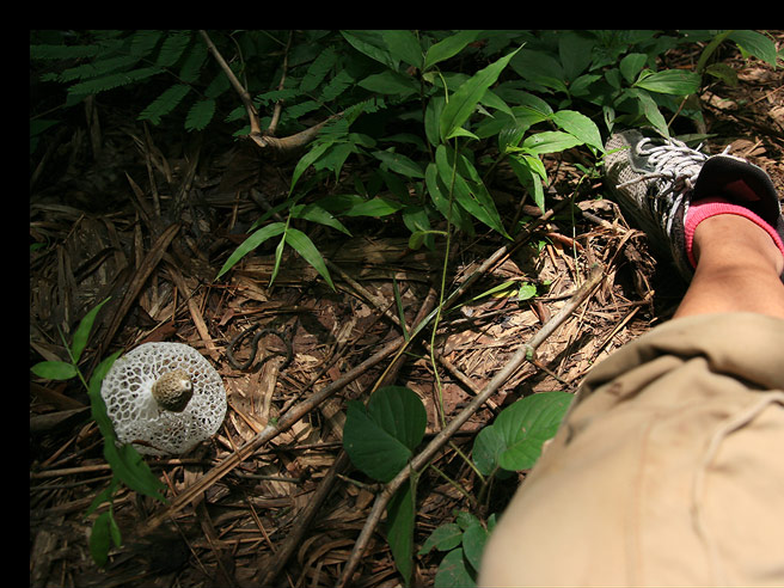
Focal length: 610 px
Input: In this picture, how far from the camera is the sneaker at (684, 183)?
Output: 692 mm from the camera.
Input: What's the spatial distance between the pink sock at (721, 209) and the sneaker at (684, 183)?
Output: Estimated: 51 mm.
Input: More than 1200 mm between the camera and the pink sock at (721, 209)? True or false?
Output: false
Input: depth from camera for the surface at (29, 438)
Output: Estimated at 551 mm.
Input: Depth to the white mushroom at (164, 398), please.
Output: It's 516 mm away.
Input: Give me the direct distance from the surface at (29, 438) to the white mushroom at (164, 398).
Output: That's roughly 148 mm.
Input: Find the depth of the surface at (634, 467).
Output: The depth is 359 mm.
Input: Please report the distance between the lens and the surface at (608, 230).
Output: Close to 696 mm.
